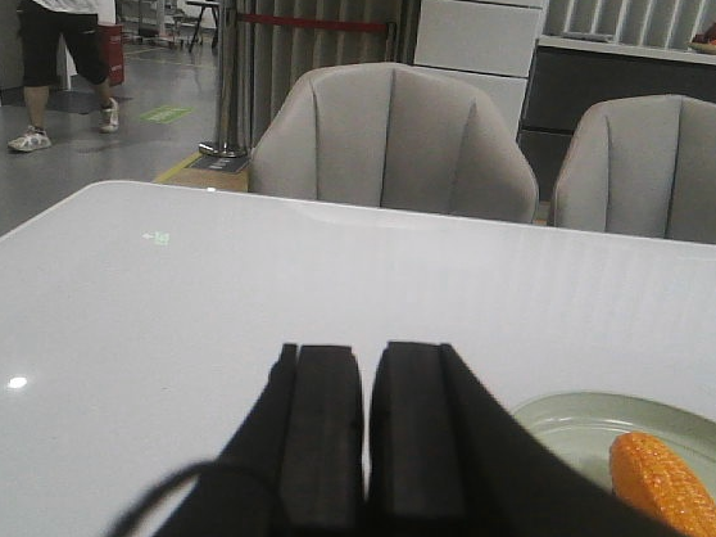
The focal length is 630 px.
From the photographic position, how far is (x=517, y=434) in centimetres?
8.4

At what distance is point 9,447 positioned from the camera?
38.3cm

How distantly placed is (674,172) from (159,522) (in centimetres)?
109.0

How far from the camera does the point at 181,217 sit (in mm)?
762

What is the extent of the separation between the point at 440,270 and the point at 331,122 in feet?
1.61

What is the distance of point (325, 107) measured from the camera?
1085 mm

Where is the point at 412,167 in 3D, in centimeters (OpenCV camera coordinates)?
(9.8, -18.1, 112.3)

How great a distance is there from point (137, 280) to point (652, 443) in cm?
45.2

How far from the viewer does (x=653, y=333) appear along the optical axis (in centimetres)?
60.1

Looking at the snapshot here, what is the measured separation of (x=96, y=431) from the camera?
404 millimetres

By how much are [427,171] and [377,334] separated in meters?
0.62

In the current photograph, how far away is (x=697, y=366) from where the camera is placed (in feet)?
1.81

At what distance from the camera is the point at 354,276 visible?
65.8cm

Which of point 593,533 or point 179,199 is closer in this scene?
point 593,533

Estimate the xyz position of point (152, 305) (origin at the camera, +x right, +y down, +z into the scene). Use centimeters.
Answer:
(-18.1, 3.2, 55.9)

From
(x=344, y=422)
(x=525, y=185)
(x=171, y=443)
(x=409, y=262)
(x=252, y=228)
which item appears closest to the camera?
(x=344, y=422)

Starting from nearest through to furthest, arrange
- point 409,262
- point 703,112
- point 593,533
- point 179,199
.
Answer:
point 593,533
point 409,262
point 179,199
point 703,112

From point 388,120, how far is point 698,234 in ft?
1.95

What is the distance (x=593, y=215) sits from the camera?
1.10 meters

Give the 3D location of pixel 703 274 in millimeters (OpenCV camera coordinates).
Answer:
(418, 7, 761)

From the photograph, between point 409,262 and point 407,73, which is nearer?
point 409,262

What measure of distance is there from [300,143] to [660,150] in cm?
64.7
